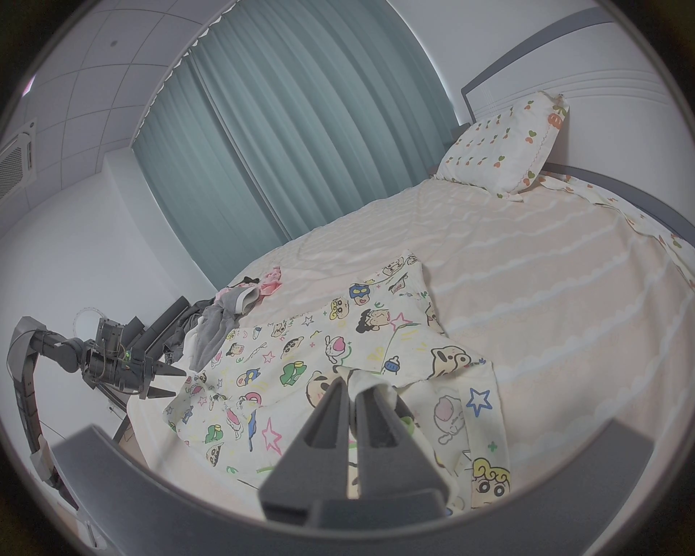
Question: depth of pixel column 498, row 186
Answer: about 16 inches

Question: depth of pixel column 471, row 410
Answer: about 5 inches

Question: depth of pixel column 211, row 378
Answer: about 13 inches

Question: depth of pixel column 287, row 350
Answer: about 12 inches

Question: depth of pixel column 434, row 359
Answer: about 6 inches

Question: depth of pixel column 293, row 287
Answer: about 22 inches

